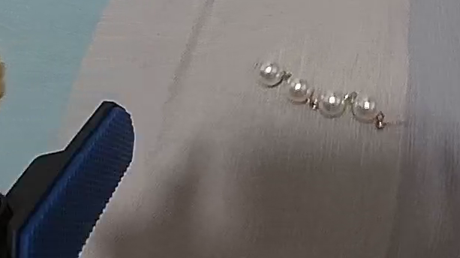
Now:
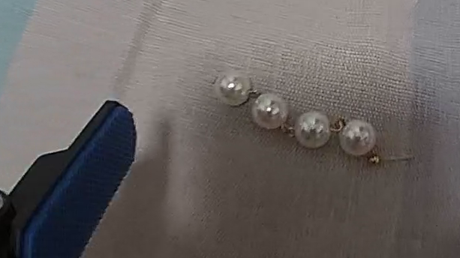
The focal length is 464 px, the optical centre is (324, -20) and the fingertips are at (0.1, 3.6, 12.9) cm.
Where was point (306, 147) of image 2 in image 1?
[327, 114]
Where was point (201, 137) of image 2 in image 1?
[244, 112]
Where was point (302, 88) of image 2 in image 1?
[322, 70]
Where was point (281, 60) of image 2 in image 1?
[307, 48]
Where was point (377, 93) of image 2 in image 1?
[380, 72]
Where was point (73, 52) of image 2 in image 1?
[139, 49]
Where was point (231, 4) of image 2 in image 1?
[266, 7]
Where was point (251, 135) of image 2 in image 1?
[283, 108]
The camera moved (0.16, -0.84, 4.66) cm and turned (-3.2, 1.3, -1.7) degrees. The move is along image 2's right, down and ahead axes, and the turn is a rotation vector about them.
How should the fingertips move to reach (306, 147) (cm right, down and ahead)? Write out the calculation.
Same point in image 1: (327, 114)
Lens distortion: small
Corrected for the turn = (327, 114) rotated by (3.2, -1.3, 1.7) degrees = (313, 86)
Disparity in y = 86 - 147 = -61 px
Pixels from centre = 86 - (-20) = 106 px
Depth = (focal length * move down - pixels from centre * move ahead) / disparity = (464 * (-0.84) - 106 * 4.66) / (-61) = (-389.76 - 493.96) / (-61) = -883.72 / (-61) = 14.5 cm
Right of the camera: about -0.6 cm
Down from the camera: about 5.5 cm
From the fingertips = (right, down, depth) - fingertips = (-0.6, 5.5, 14.5) - (0.1, 3.6, 12.9) = (-0.7, 1.9, 1.6) cm
Is that point where the fingertips would close? no
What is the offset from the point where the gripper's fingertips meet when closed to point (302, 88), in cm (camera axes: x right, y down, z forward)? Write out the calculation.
Same point in image 1: (322, 70)
Lens distortion: small
Corrected for the turn = (322, 70) rotated by (3.2, -1.3, 1.7) degrees = (309, 43)
Disparity in y = 43 - 88 = -45 px
Pixels from centre = 43 - (-20) = 63 px
Depth = (focal length * move down - pixels from centre * move ahead) / disparity = (464 * (-0.84) - 63 * 4.66) / (-45) = (-389.76 - 293.58) / (-45) = -683.34 / (-45) = 15.2 cm
Right of the camera = (x - centre x) * depth / focal length = (302 - 324) * 15.2 / 464 = -0.7 cm
Down from the camera = (y - centre y) * depth / focal length = (88 - (-20)) * 15.2 / 464 = 3.5 cm
From the fingertips = (right, down, depth) - fingertips = (-0.7, 3.5, 15.2) - (0.1, 3.6, 12.9) = (-0.8, -0.1, 2.3) cm
Is that point where the fingertips would close? no
